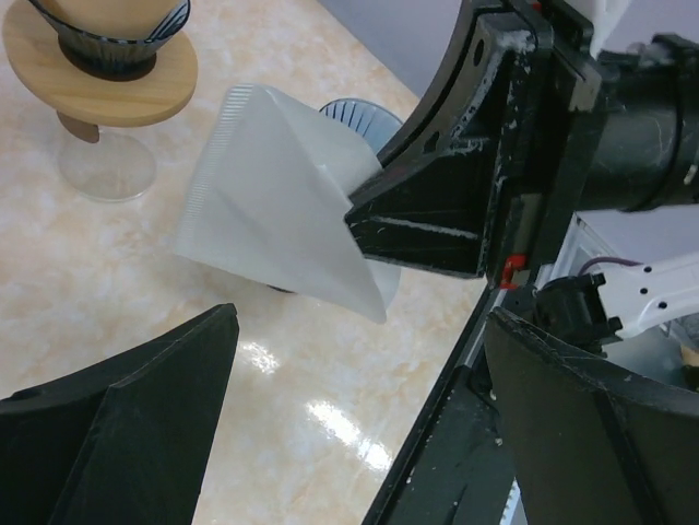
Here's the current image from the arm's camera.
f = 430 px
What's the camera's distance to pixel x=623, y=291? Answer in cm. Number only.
41.2

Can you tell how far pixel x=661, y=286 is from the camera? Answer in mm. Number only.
396

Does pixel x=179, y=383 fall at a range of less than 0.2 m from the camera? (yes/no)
Yes.

